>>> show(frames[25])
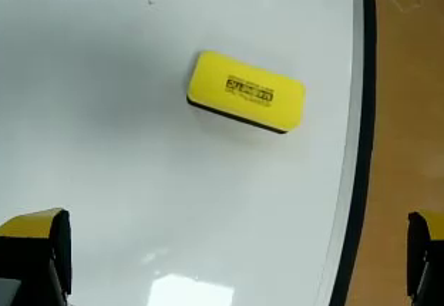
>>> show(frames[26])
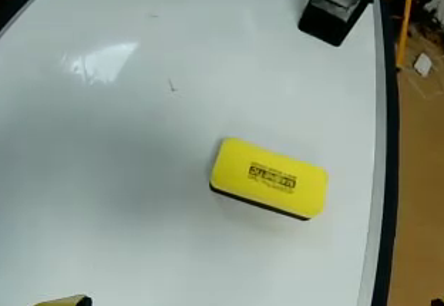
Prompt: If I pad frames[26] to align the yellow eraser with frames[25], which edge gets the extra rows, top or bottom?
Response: bottom

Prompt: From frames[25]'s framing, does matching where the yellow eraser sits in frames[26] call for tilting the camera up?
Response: yes

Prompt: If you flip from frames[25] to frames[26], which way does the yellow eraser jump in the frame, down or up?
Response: down

